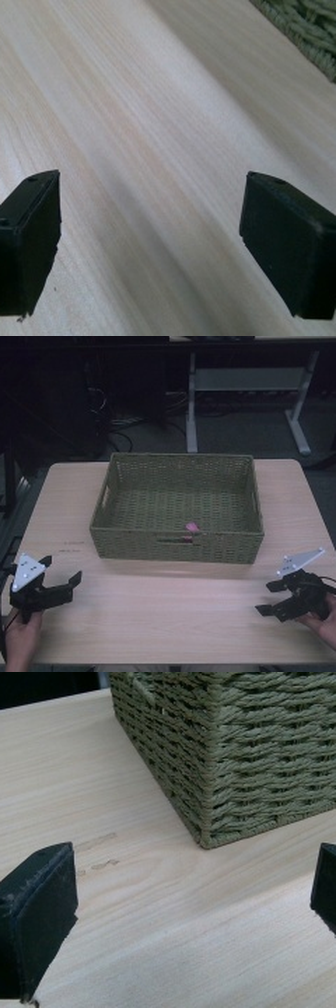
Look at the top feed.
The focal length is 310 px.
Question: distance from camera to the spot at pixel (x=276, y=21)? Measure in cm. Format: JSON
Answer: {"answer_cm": 16.1}

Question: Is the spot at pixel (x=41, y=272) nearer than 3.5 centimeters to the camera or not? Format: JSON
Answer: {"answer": false}

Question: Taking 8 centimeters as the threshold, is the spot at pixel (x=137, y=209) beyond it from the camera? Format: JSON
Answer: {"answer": true}

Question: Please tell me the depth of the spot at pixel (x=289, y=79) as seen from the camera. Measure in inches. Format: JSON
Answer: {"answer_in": 6.0}

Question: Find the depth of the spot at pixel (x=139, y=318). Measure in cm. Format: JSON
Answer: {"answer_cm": 12.0}

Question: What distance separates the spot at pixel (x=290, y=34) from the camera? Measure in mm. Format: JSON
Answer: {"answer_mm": 157}

